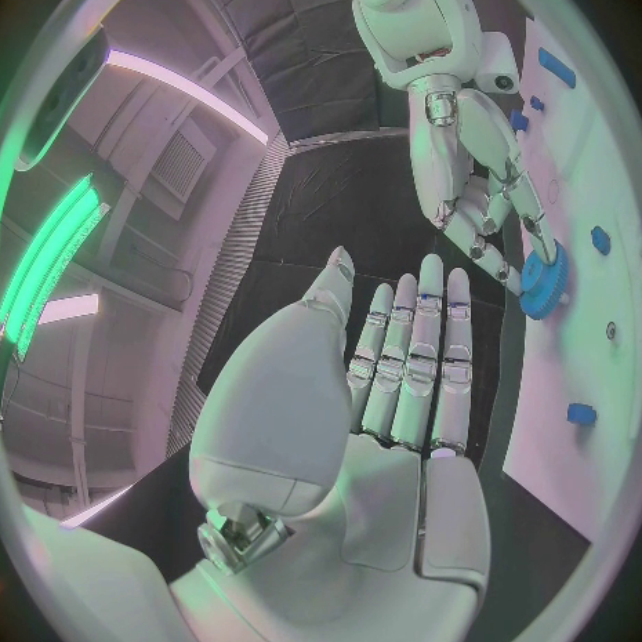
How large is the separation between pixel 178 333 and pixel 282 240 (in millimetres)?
1139

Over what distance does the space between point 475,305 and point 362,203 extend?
63.4cm

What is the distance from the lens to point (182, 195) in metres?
1.41

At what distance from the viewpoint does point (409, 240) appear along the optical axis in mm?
709

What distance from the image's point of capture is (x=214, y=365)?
1031mm

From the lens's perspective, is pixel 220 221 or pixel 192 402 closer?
pixel 192 402

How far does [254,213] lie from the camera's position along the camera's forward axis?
1255 millimetres

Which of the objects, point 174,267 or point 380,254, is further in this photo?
point 174,267

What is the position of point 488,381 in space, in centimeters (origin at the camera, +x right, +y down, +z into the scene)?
(58.2, 16.8, 48.3)

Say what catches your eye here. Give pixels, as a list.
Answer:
- board [595, 365]
- gear [544, 280]

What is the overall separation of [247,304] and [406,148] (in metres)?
1.16

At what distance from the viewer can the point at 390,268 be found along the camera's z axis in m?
0.73

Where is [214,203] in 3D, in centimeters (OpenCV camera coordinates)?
(-104.7, -93.0, 153.9)

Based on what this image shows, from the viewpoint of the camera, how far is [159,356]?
126.9 centimetres

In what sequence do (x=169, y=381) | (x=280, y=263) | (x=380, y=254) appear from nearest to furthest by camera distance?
(x=380, y=254)
(x=280, y=263)
(x=169, y=381)

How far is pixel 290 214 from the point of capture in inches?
41.41

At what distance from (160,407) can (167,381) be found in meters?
0.21

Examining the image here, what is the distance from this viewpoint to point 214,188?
5.198ft
